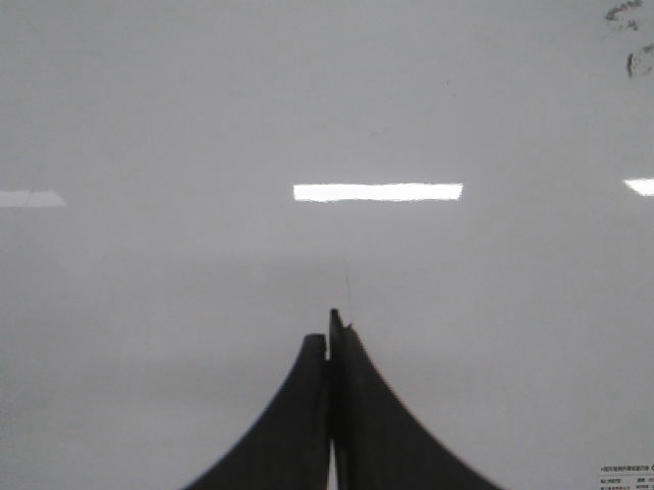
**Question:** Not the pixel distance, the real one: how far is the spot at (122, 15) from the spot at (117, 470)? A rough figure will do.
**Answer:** 11 inches.

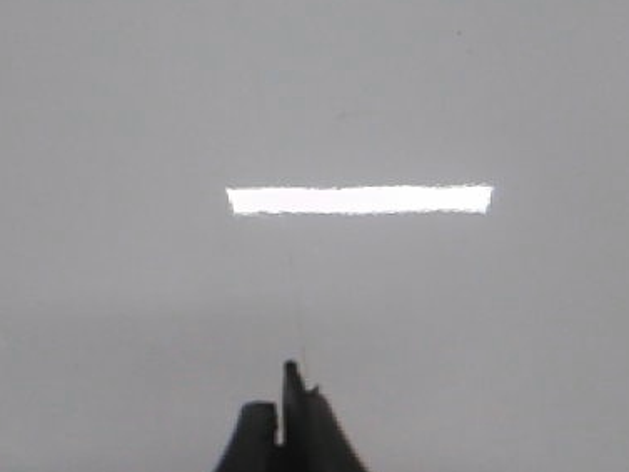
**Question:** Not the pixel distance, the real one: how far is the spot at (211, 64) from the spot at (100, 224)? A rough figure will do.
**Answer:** 3 inches.

